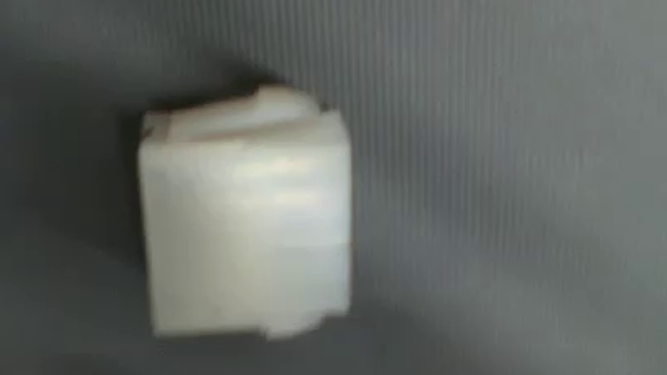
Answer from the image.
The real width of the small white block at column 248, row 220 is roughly 2.5 centimetres.
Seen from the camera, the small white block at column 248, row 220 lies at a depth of 11.9 centimetres.
